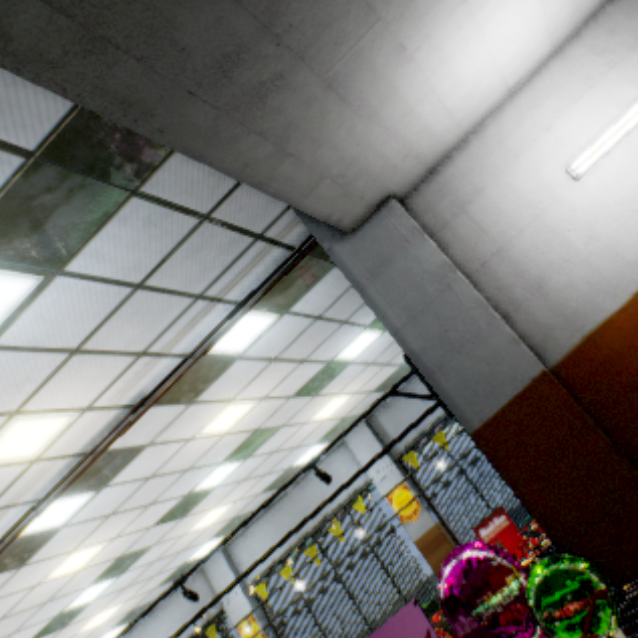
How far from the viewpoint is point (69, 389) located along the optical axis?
21.9 feet

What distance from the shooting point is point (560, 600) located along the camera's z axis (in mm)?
3856

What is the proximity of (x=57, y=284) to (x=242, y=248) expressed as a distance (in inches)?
71.3

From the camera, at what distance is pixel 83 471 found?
25.6 feet

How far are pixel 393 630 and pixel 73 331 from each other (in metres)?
3.58

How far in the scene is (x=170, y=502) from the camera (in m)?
11.7

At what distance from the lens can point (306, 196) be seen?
171 inches

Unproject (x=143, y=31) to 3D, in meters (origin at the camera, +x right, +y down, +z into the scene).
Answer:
(-0.73, -1.20, 2.57)

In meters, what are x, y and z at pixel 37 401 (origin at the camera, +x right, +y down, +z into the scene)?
(-2.67, 0.73, 6.52)

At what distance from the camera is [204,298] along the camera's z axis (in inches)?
267

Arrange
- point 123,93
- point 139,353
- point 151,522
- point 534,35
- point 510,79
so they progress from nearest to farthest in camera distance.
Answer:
point 123,93
point 534,35
point 510,79
point 139,353
point 151,522

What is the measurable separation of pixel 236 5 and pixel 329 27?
0.61m

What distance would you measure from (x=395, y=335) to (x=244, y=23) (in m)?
2.75

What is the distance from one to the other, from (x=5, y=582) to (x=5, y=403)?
4.99 m

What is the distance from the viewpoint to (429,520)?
15102 millimetres

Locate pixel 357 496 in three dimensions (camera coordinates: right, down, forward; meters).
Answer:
(0.96, 4.07, 16.08)

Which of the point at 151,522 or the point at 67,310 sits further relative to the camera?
the point at 151,522

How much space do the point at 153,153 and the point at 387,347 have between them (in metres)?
8.23

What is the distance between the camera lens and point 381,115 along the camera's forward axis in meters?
4.07

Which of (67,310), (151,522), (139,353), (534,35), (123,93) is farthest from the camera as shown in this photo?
(151,522)

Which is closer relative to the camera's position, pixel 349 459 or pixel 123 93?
pixel 123 93

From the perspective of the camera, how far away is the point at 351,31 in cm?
326

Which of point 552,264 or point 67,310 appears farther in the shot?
point 67,310
